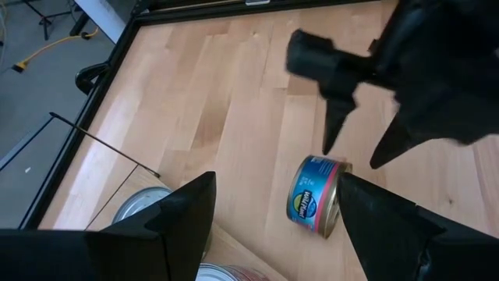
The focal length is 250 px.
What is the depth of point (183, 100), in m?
0.459
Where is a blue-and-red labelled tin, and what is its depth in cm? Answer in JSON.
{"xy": [313, 208], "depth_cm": 24.2}
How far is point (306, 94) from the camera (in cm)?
39.5
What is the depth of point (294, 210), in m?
0.255
